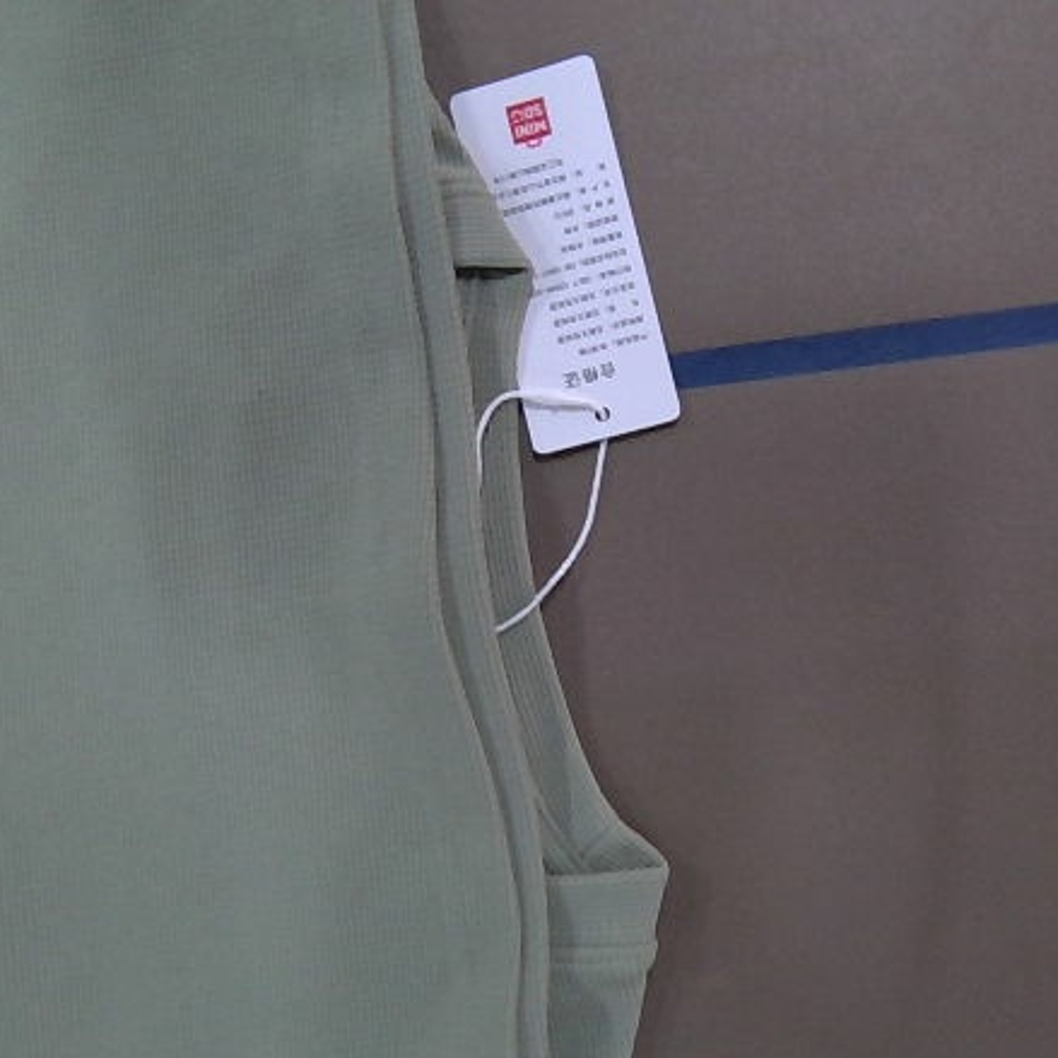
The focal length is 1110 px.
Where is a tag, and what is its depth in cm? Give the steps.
Pixel: (536, 133)
Edge pixels: (518, 76), (609, 436)
Span in pixels = √((609 − 518)² + (436 − 76)²) = 371 px
Physical span ≈ 9.9 cm
Depth = focal length × physical span / span in pixels = 1110 × 9.9 / 371 = 29.6 cm
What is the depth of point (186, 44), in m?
0.302
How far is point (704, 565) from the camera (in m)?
0.289
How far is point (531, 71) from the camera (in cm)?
29.5
